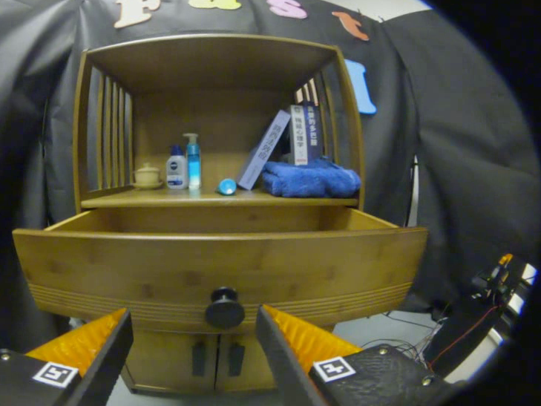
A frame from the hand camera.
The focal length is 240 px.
Operator: is the camera less than 100 millimeters away from the drawer located at column 220, row 267
Reply YES or NO.
Robot: NO.
Operator: distance from camera to the desk located at column 159, row 198? Tell me briefly.
Robot: 393 millimeters.
Operator: what is the distance from camera to the blue towel located at column 310, row 179 minus the distance to the surface at column 128, row 280
Tell me briefly.
Robot: 233 millimeters behind.
Operator: Give me the range from the camera to the surface at column 137, row 246. Tell me briefly.
Robot: Roughly 185 millimeters.
Operator: Depth-wise, which is further back, the surface at column 75, row 138 or the surface at column 205, row 90? Answer in a sentence.
Robot: The surface at column 205, row 90 is further away.
Operator: Measure how far the desk located at column 159, row 198 and the blue towel located at column 310, row 179 are from each other. Tell me briefly.
Robot: approx 266 millimeters
Operator: is the surface at column 386, row 127 closer than 2000 millimeters to the camera
Reply YES or NO.
Robot: YES.
Operator: How far away from the viewer does the surface at column 205, row 223 sit? Answer in a sentence.
Robot: That's 470 millimeters.
